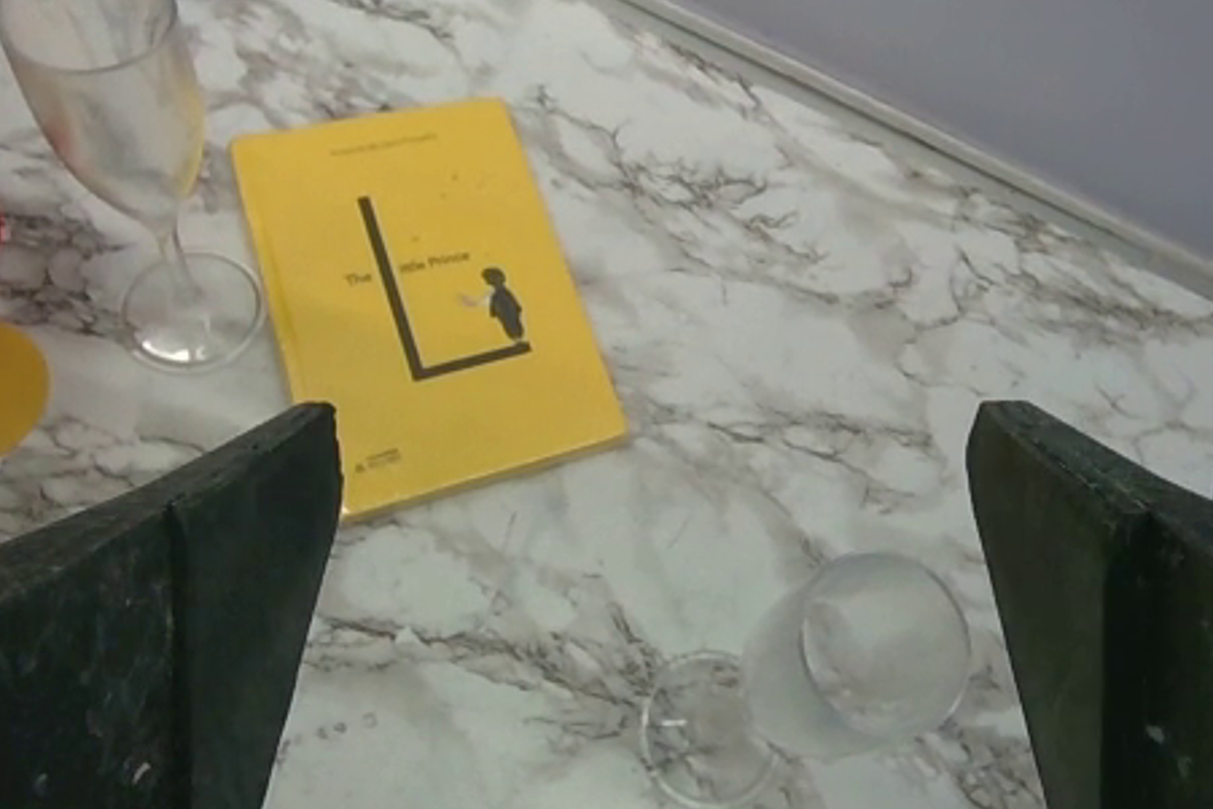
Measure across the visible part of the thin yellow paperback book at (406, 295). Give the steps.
Real size ≈ 14.9 cm
Edges: (274, 334), (561, 251)
Size in pixels = √((561 - 274)² + (334 - 251)²) = 299 px
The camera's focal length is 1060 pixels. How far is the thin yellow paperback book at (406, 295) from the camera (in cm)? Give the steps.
Distance from the camera = focal length · real size / size in pixels = 1060 · 14.9 / 299 = 52.8 cm
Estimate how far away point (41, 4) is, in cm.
34.7
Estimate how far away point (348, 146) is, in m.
0.567
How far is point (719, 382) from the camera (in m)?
0.570
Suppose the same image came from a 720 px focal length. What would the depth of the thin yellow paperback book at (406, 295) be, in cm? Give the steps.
Distance from the camera = focal length · real size / size in pixels = 720 · 14.9 / 299 = 35.9 cm
